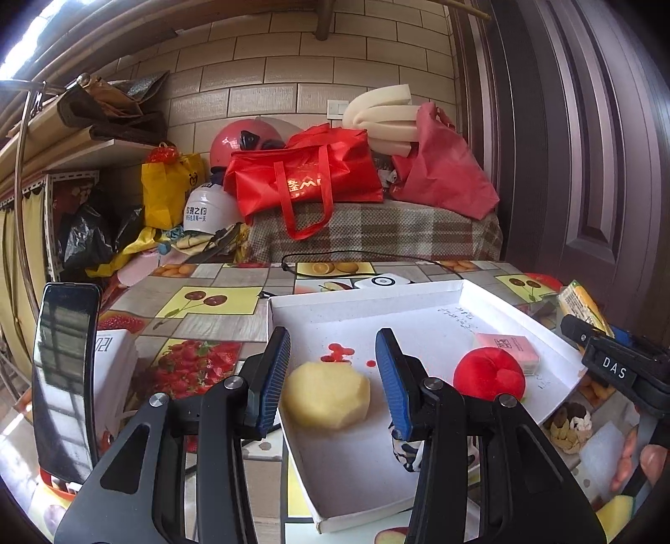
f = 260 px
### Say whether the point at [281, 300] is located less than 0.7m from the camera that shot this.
yes

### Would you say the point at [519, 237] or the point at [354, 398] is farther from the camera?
the point at [519, 237]

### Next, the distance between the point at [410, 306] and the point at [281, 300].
0.176m

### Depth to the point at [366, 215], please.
0.636m

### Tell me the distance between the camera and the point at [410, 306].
0.346m

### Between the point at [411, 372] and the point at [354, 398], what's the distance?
0.103m

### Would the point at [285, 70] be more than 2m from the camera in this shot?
no

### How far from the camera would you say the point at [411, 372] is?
0.081m

